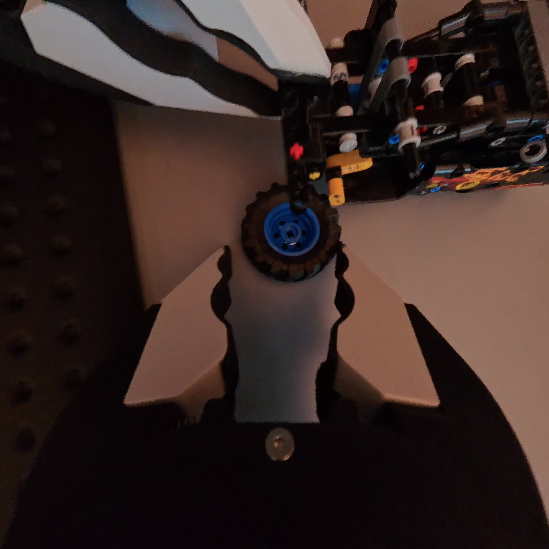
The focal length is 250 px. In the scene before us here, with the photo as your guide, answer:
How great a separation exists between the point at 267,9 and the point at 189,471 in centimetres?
12.3

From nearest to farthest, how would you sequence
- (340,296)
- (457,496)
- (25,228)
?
(457,496)
(340,296)
(25,228)

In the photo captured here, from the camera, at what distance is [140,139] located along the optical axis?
0.531 ft

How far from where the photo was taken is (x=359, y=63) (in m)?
0.109

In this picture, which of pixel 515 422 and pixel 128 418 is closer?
pixel 128 418

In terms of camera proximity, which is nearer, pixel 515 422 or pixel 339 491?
pixel 339 491

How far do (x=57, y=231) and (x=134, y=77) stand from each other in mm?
87

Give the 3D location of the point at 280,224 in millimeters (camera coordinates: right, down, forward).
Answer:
(3, -28, 138)

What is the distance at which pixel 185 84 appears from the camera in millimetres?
99

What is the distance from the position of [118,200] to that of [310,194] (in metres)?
0.112

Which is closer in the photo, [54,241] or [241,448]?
[241,448]

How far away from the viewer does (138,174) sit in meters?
0.159

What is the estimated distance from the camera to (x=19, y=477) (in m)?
0.119

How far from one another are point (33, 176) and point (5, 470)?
142 millimetres

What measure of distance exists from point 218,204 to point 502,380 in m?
0.210

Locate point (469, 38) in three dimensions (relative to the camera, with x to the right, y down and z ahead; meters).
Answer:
(0.086, -0.104, 0.105)

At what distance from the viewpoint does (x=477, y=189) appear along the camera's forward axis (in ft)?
0.495

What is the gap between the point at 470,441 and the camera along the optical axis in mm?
53

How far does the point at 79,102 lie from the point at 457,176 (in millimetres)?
213

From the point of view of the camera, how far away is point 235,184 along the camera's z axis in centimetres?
16.1

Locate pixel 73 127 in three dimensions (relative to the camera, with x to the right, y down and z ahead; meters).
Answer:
(-0.112, -0.082, 0.142)

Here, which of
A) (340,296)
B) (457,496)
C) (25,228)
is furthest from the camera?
(25,228)

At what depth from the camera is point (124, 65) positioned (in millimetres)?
95
